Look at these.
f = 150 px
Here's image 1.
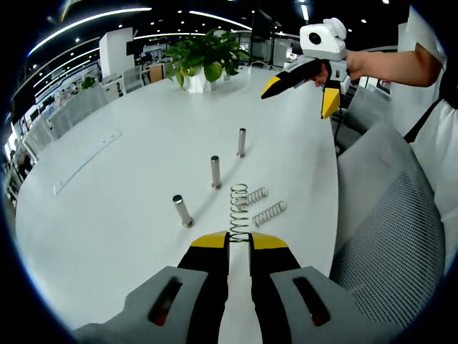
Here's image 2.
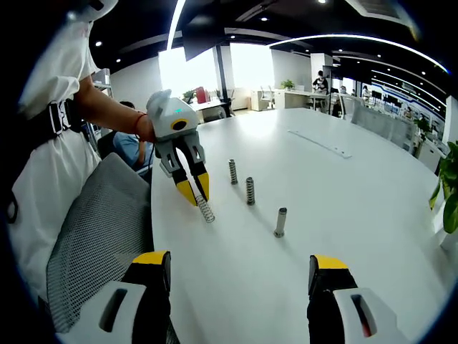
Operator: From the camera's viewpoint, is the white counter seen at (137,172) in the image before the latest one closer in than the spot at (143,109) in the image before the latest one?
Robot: Yes
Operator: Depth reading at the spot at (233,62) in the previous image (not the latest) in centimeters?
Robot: 57.3
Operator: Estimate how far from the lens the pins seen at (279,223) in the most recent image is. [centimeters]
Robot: 21.1
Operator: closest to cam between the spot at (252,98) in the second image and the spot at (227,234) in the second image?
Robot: spot at (227,234) in the second image
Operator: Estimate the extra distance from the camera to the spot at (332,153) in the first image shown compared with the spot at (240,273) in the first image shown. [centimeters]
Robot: 18.4
